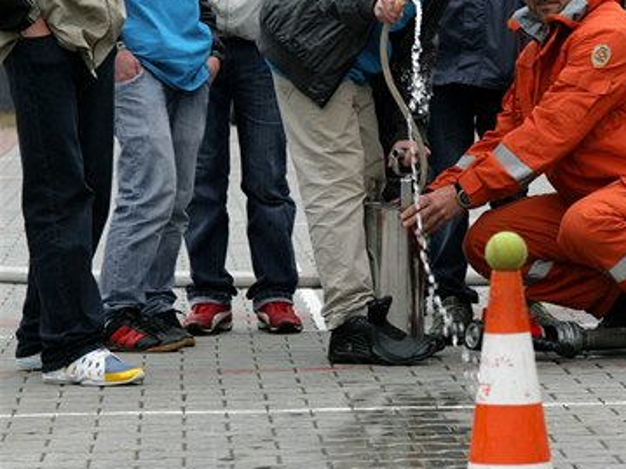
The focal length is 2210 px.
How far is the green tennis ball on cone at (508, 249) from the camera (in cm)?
473.8
